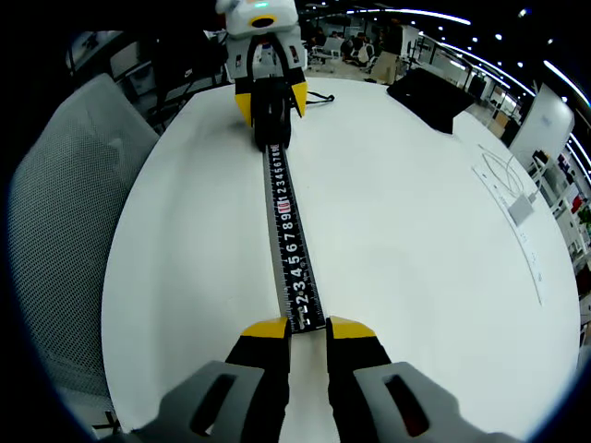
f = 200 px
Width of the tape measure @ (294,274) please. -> 2.6 cm
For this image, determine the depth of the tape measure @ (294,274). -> 13.5 cm
